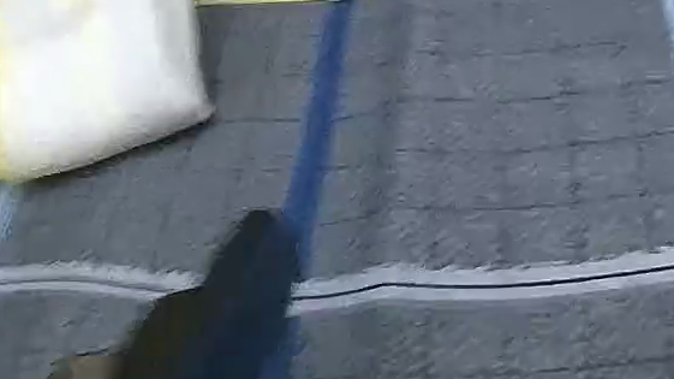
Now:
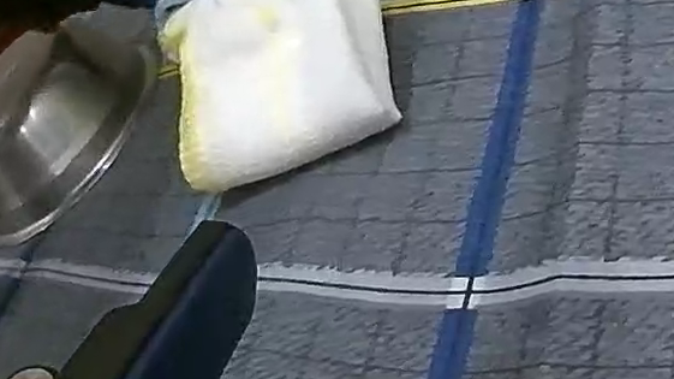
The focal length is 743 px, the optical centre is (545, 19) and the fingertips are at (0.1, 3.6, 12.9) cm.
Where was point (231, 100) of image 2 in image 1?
[37, 84]
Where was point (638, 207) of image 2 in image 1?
[460, 216]
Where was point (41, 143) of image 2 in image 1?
out of view
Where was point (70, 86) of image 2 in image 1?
out of view
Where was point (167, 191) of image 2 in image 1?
out of view
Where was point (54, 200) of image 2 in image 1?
out of view
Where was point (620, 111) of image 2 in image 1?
[439, 119]
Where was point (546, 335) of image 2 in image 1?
[376, 343]
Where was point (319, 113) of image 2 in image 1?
[131, 103]
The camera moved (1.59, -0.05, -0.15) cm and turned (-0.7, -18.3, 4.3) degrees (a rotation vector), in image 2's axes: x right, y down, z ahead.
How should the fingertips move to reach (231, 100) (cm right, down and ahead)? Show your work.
Same point in image 1: (37, 84)
Lens distortion: too large to triangulate
Depth by eye ≈ 21.3 cm
Right of the camera ≈ -9.7 cm
Down from the camera ≈ 2.5 cm
Offset = (right, down, depth) − fingertips = (-9.7, 2.5, 21.3) − (0.1, 3.6, 12.9) = (-9.8, -1.1, 8.4) cm
If I closed now, would that point be between the fingertips? no
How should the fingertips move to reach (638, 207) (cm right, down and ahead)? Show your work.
Same point in image 1: (460, 216)
Lens distortion: small
Without the rotation = (460, 216) rotated by (0.7, 18.3, -4.3) degrees = (715, 207)
Parallax in x = 715 − 638 = 77 px
Pixels from centre = 715 − 545 = 170 px
Depth = (focal length × move right − pixels from centre × move ahead) ÷ parallax = (743 × 1.59 − 170 × (-0.15)) ÷ 77 = (1181.37 − (-25.5)) ÷ 77 = 1206.87 ÷ 77 = 15.7 cm
Right of the camera = (x − centre x) × depth ÷ focal length = (638 − 545) × 15.7 ÷ 743 = 2.0 cm
Down from the camera = (y − centre y) × depth ÷ focal length = (207 − 19) × 15.7 ÷ 743 = 4.0 cm
Offset = (right, down, depth) − fingertips = (2.0, 4.0, 15.7) − (0.1, 3.6, 12.9) = (1.9, 0.4, 2.8) cm
If I closed now, would that point be between the fingertips? no
